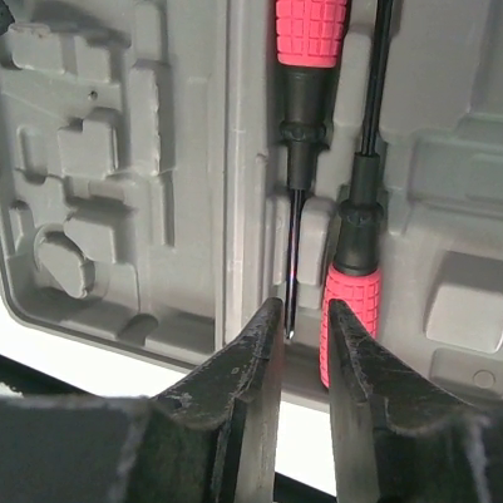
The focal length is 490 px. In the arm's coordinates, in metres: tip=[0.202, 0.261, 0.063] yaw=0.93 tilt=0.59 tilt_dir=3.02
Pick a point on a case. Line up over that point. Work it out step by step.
Case: at (94, 163)
Where the gripper would land: (333, 263)
Gap right in the image ≈ -0.105 m
Gap up in the image ≈ 0.029 m
Image right, in the arm's axes = (cos(yaw), sin(yaw)) = (cos(0.93), sin(0.93)) = (0.598, 0.802)
Image up, in the arm's axes = (-sin(yaw), cos(yaw)) = (-0.802, 0.598)
Move = gap right × image right + gap up × image up = -0.105 × (0.598, 0.802) + 0.029 × (-0.802, 0.598) = (-0.086, -0.067) m
New position = tip + move = (0.202, 0.261) + (-0.086, -0.067) = (0.116, 0.194) m
Length of the move = √((-0.086)² + (-0.067)²) = 0.109 m
Already lined up (within 0.02 m)? 0.109 ≥ 0.02, so no
